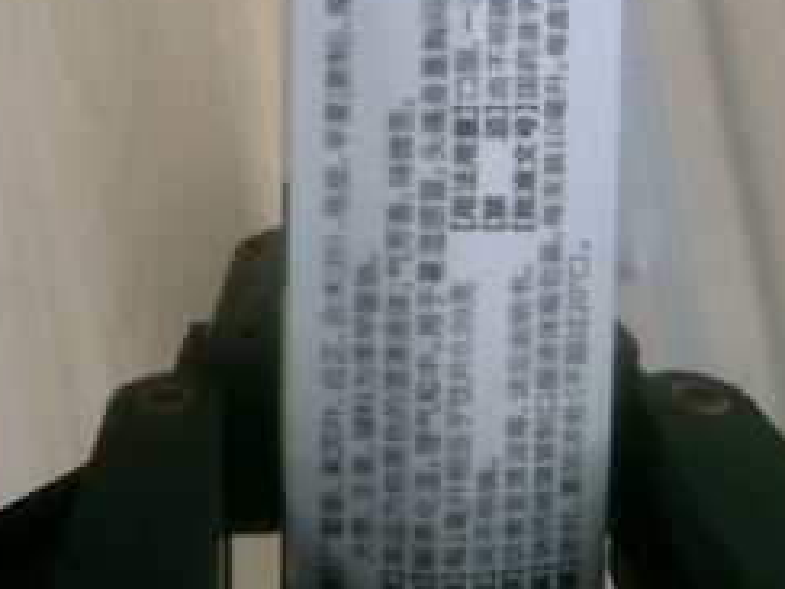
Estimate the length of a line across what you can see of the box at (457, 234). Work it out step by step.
True size ≈ 3.2 cm
Edge pixels: (284, 233), (616, 236)
Size in pixels = √((616 - 284)² + (236 - 233)²) = 332 px
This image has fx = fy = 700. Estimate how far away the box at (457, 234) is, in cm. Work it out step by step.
Depth = focal length × true size / size in pixels = 700 × 3.2 / 332 = 6.7 cm
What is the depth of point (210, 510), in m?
0.058
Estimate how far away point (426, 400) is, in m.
0.067
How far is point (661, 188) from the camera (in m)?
0.271
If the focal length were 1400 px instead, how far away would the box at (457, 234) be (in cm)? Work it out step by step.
Depth = focal length × true size / size in pixels = 1400 × 3.2 / 332 = 13.5 cm
